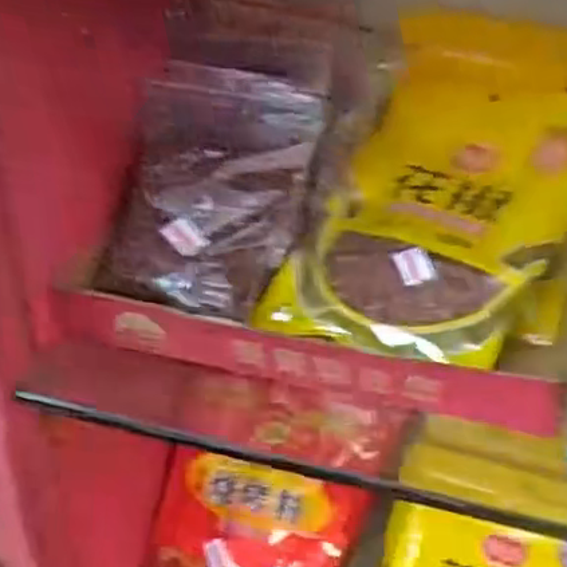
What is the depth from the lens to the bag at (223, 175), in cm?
48.2
